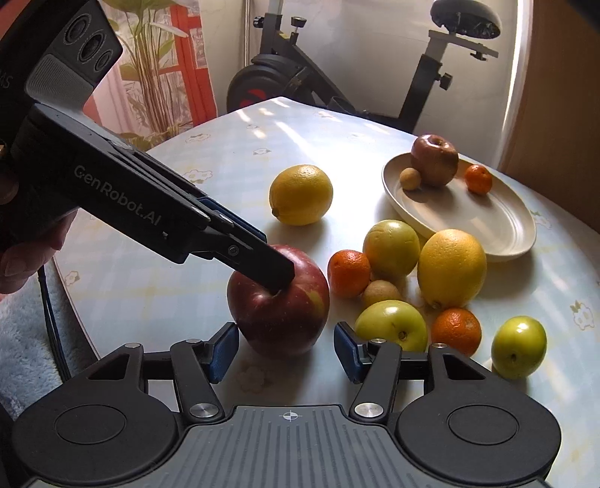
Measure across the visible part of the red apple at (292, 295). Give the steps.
Physical size ≈ 5.0 cm
Edge pixels: (241, 332), (323, 274)
Apparent size = sqrt((323 - 241)^2 + (332 - 274)^2) = 100 px
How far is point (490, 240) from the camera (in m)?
0.247
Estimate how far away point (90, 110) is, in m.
0.528
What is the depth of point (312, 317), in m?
0.130
